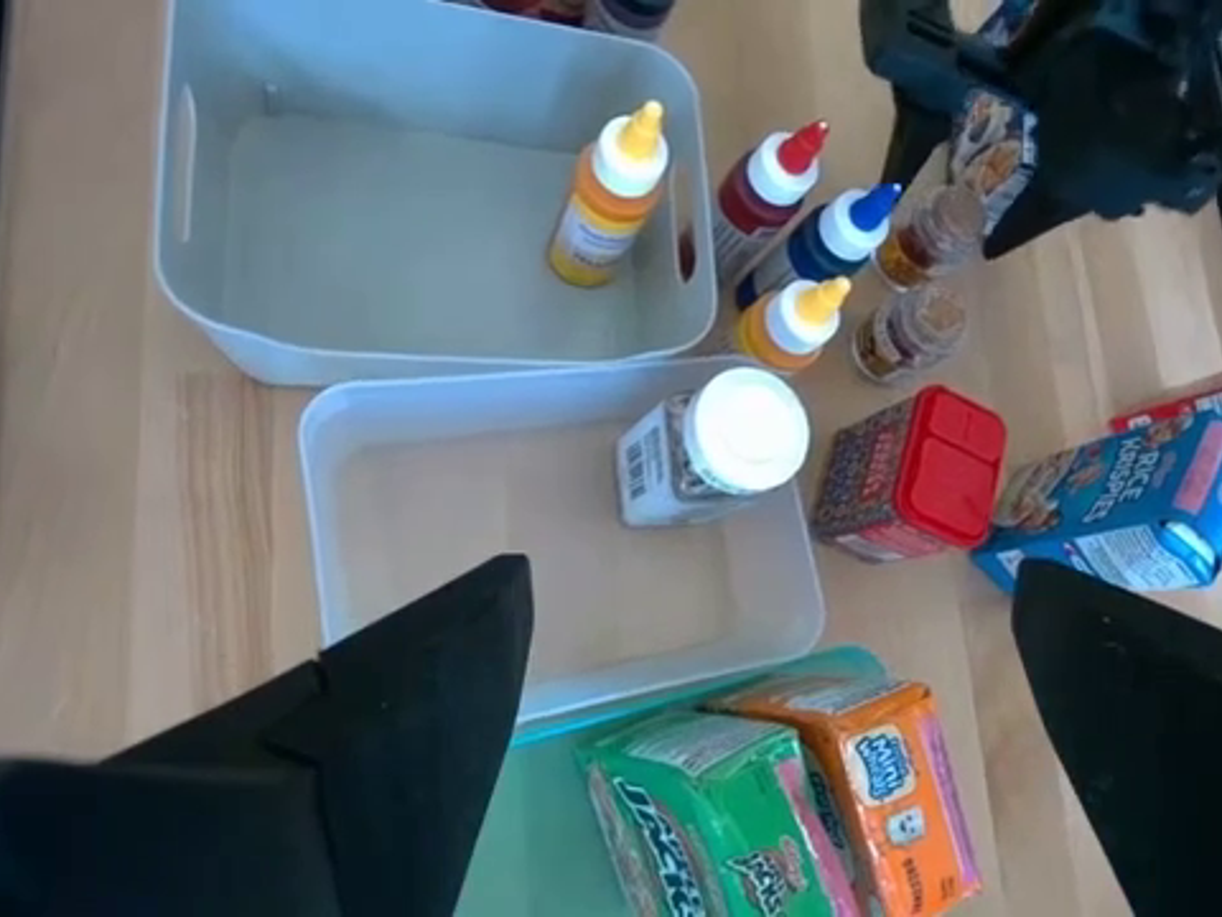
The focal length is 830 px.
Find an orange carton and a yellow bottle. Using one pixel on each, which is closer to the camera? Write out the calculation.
Orange carton: at (864, 722), depth ≈ 25.5 cm
Yellow bottle: at (625, 156), depth ≈ 30.7 cm
Comparison: 25.5 < 30.7
Closer to the camera: orange carton
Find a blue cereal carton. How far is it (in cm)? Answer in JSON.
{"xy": [1123, 508], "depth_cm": 36.7}
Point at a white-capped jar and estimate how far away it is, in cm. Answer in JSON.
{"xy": [716, 447], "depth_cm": 29.0}
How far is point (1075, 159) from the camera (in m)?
0.341
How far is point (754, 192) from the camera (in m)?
0.351
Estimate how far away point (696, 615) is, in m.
0.382
